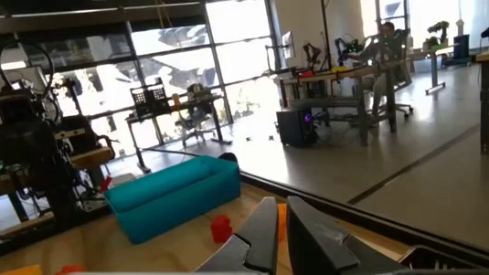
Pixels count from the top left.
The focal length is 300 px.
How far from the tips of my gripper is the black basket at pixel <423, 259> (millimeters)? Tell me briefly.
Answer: The black basket at pixel <423, 259> lies roughly 241 mm from the fingertips.
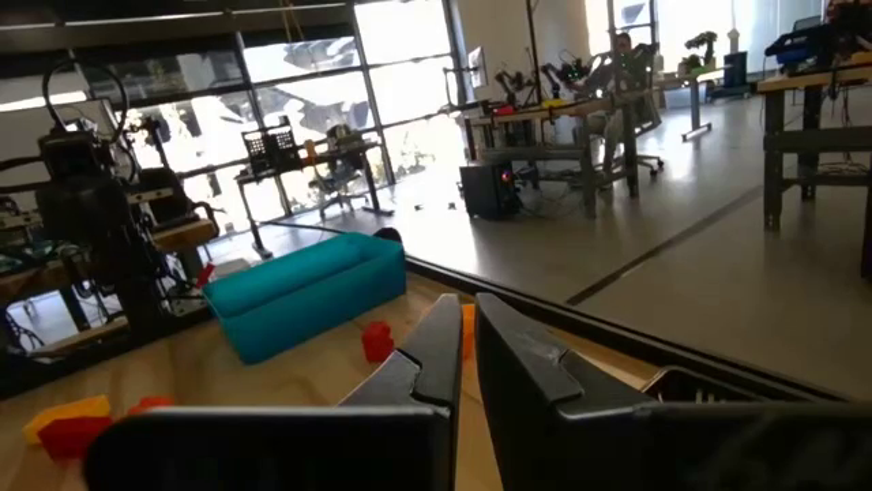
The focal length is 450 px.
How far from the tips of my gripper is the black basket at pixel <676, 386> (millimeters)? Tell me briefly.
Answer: The black basket at pixel <676, 386> lies roughly 303 mm from the fingertips.
